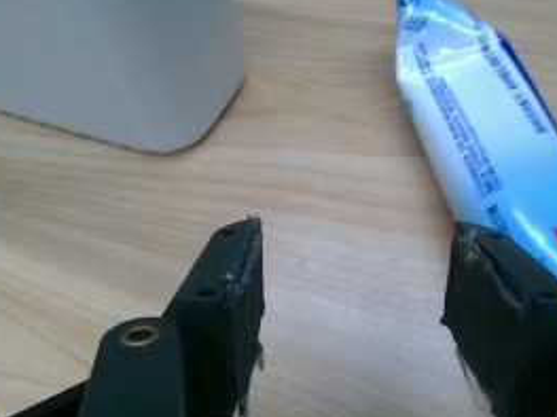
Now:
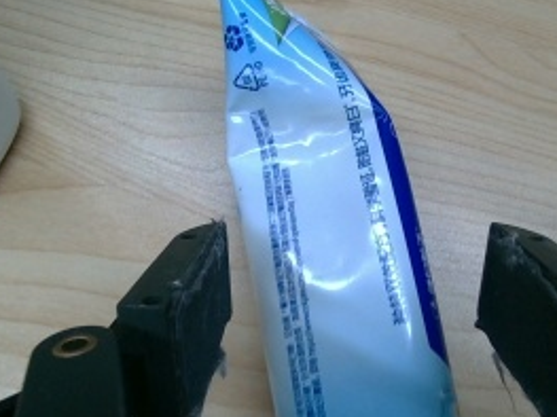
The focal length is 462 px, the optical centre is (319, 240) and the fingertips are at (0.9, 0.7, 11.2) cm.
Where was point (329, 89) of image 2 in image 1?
[468, 26]
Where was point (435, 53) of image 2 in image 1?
[520, 38]
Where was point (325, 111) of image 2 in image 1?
[465, 40]
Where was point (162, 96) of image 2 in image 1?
[333, 65]
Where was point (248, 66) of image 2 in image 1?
[415, 15]
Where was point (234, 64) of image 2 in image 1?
[404, 15]
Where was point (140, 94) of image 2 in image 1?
[319, 64]
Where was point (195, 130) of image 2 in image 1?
[360, 82]
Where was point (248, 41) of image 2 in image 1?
out of view
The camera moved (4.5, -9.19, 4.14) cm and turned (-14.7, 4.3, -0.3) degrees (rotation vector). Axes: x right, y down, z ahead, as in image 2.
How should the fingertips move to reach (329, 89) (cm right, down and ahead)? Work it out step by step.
Same point in image 1: (468, 26)
Lens distortion: small
Without the rotation = (468, 26) rotated by (14.7, -4.3, 0.3) degrees = (454, -133)
Shift in y = -133 - 89 = -222 px
Pixels from centre = -133 - 240 = -373 px
Depth = (focal length × move down - pixels from centre × move ahead) / shift = (462 × (-9.19) - (-373) × 4.14) / (-222) = (-4245.78 - (-1544.22)) / (-222) = -2701.56 / (-222) = 12.2 cm
Right of the camera = (x - centre x) × depth / focal length = (329 - 319) × 12.2 / 462 = 0.3 cm
Down from the camera = (y - centre y) × depth / focal length = (89 - 240) × 12.2 / 462 = -4.0 cm
From the fingertips = (right, down, depth) - fingertips = (0.3, -4.0, 12.2) - (0.9, 0.7, 11.2) = (-0.6, -4.7, 1.0) cm
Is that point where the fingertips would close? no
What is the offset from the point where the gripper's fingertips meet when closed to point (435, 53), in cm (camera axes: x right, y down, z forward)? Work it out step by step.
Same point in image 1: (520, 38)
Lens distortion: small
Without the rotation = (520, 38) rotated by (14.7, -4.3, 0.3) degrees = (510, -114)
Shift in y = -114 - 53 = -167 px
Pixels from centre = -114 - 240 = -354 px
Depth = (focal length × move down - pixels from centre × move ahead) / shift = (462 × (-9.19) - (-354) × 4.14) / (-167) = (-4245.78 - (-1465.56)) / (-167) = -2780.22 / (-167) = 16.6 cm
Right of the camera = (x - centre x) × depth / focal length = (435 - 319) × 16.6 / 462 = 4.2 cm
Down from the camera = (y - centre y) × depth / focal length = (53 - 240) × 16.6 / 462 = -6.7 cm
From the fingertips = (right, down, depth) - fingertips = (4.2, -6.7, 16.6) - (0.9, 0.7, 11.2) = (3.3, -7.4, 5.4) cm
Is that point where the fingertips would close? no
